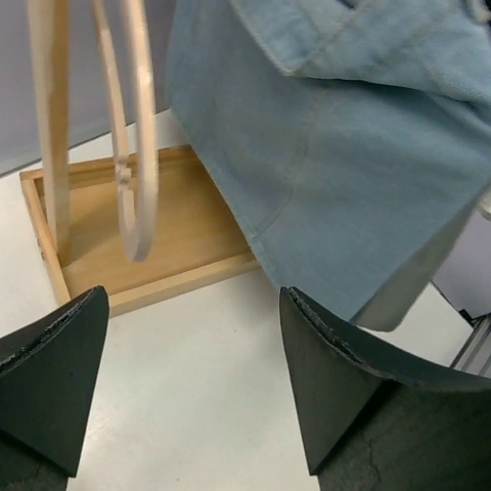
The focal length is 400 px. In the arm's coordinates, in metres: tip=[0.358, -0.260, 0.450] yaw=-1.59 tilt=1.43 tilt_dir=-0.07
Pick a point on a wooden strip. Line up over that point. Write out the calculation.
Wooden strip: pixel (52, 135)
Spot straight below the gripper: (102, 428)
Error right in the picture ≈ -0.095 m
Error up in the picture ≈ 0.202 m
Picture right, in the arm's axes = (cos(yaw), sin(yaw)) = (cos(-1.59), sin(-1.59)) = (-0.019, -1.000)
Picture up, in the arm's axes = (-sin(yaw), cos(yaw)) = (1.000, -0.019)
Move = error right · picture right + error up · picture up = -0.095 · (-0.019, -1.000) + 0.202 · (1.000, -0.019) = (0.204, 0.091) m
Target = tip + move = (0.358, -0.260) + (0.204, 0.091) = (0.562, -0.169) m
Length of the move = √(0.204² + 0.091²) = 0.223 m
Lined up already (within 0.02 m)? 0.223 ≥ 0.02, so no
